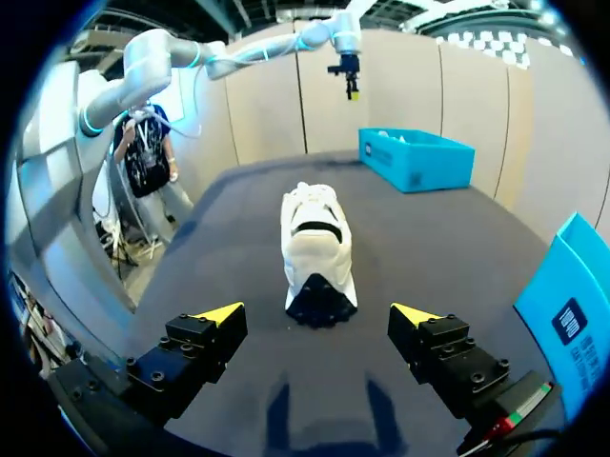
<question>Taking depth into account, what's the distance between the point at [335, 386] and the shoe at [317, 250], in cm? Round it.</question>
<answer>15 centimetres</answer>
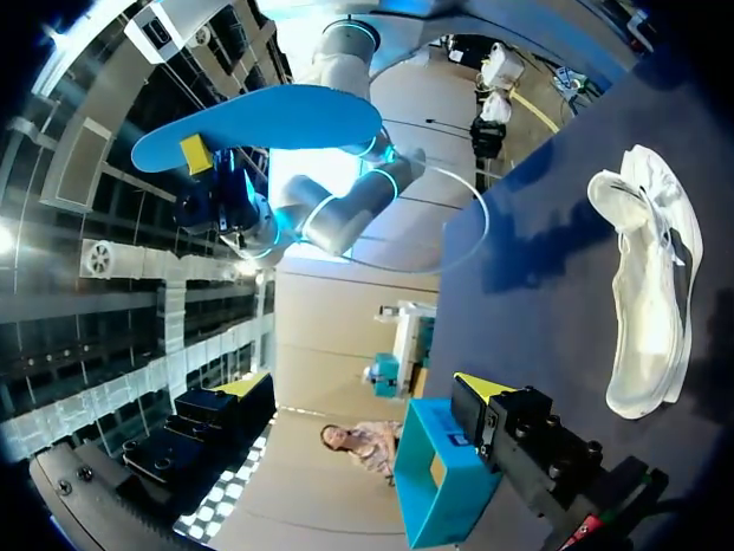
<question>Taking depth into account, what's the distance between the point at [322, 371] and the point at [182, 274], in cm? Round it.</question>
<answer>314 centimetres</answer>
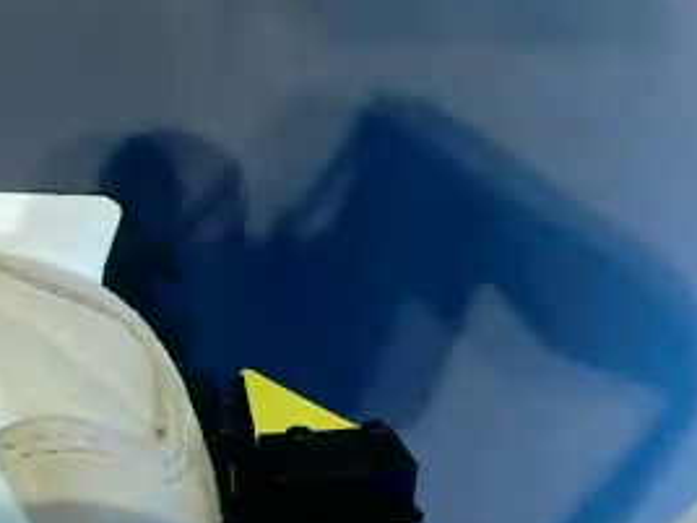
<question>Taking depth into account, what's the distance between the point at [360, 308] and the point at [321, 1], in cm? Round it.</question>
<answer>17 centimetres</answer>
